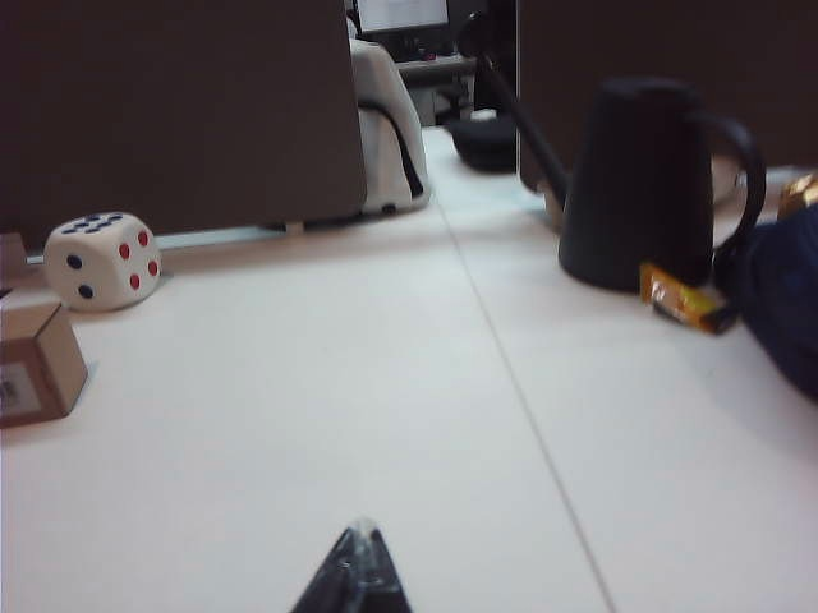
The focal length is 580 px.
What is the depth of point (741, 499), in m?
0.32
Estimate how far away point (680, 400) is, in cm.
39.7
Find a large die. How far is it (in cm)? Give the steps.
Position in the image: (104, 259)
Edge pixels: (87, 216), (118, 309)
Span in pixels = sqrt((118 - 87)^2 + (309 - 216)^2) = 98 px
True span ≈ 10.5 cm
Distance from the camera = focal length * true span / span in pixels = 580 * 10.5 / 98 = 62.1 cm
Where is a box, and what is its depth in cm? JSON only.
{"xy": [38, 362], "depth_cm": 41.3}
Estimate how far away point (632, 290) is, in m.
0.54
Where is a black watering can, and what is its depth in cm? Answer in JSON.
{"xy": [642, 183], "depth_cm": 51.3}
